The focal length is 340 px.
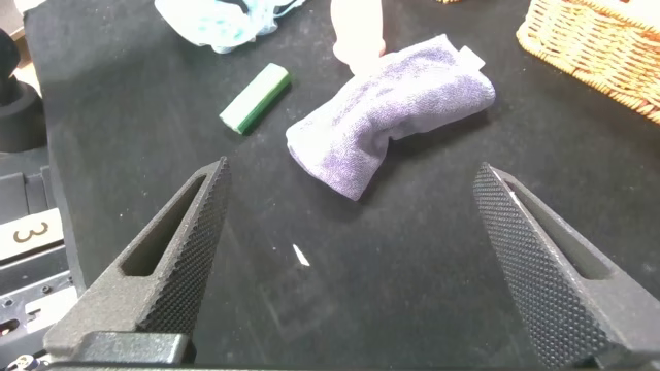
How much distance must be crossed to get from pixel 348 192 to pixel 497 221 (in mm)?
160

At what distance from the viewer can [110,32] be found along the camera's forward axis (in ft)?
1.634

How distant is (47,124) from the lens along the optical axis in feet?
1.440

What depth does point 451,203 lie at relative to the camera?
262 millimetres

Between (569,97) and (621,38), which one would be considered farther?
(569,97)

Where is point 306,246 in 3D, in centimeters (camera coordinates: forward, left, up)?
(27.8, 1.7, -4.8)

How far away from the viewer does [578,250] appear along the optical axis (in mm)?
86

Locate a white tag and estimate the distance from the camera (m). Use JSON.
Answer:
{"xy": [29, 236], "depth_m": 0.396}

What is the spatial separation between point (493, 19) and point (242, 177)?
11.55 inches

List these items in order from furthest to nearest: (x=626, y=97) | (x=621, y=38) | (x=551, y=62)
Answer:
1. (x=551, y=62)
2. (x=626, y=97)
3. (x=621, y=38)

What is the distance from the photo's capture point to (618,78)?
9.95 inches

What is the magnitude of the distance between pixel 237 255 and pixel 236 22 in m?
0.271

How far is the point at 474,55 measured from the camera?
31.6 centimetres

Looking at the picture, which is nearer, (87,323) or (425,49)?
(87,323)

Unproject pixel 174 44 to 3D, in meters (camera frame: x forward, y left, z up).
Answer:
(0.443, 0.204, 0.192)

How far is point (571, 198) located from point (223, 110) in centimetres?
33.3

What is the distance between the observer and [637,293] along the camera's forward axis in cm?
7.4

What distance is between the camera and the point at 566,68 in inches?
11.14
